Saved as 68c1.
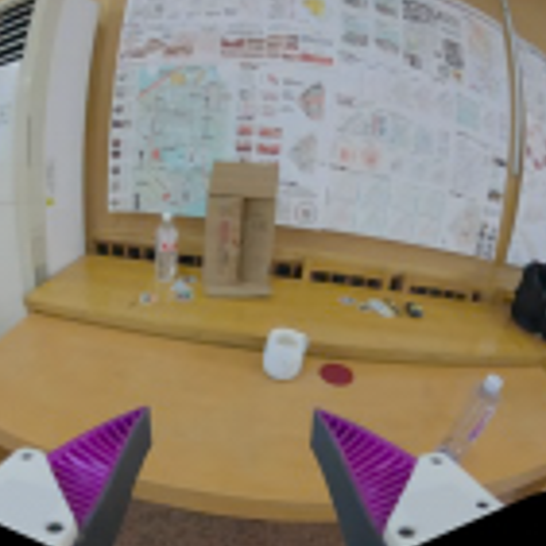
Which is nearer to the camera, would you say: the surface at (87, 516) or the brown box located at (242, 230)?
The surface at (87, 516) is nearer the lens.

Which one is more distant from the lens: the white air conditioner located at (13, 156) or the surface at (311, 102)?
The surface at (311, 102), by depth.

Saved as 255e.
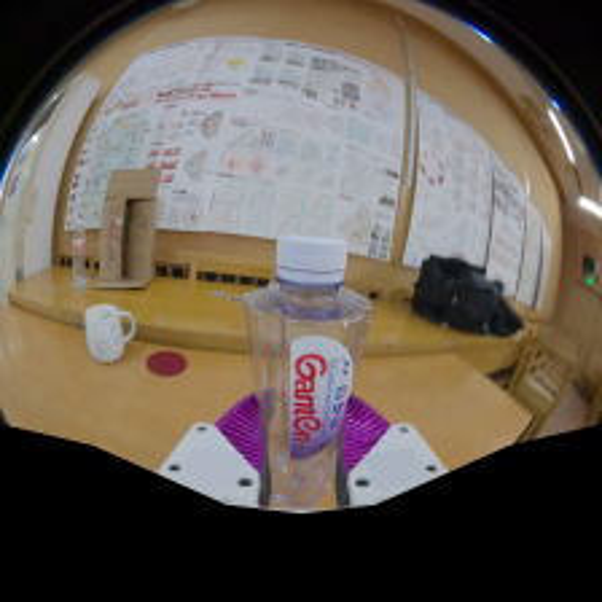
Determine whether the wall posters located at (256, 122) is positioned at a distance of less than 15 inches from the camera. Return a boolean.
false

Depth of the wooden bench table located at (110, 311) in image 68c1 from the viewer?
Roughly 33.6 inches from the viewpoint.

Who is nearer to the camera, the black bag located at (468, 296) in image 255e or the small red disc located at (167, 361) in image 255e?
Pretty sure it's the small red disc.

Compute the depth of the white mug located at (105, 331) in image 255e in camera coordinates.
It's roughly 12.3 inches from the lens.

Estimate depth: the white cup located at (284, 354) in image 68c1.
I'd say 29.2 inches.

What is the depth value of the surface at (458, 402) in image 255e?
About 16.8 inches.

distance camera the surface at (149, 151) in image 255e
26.7 inches from the camera.

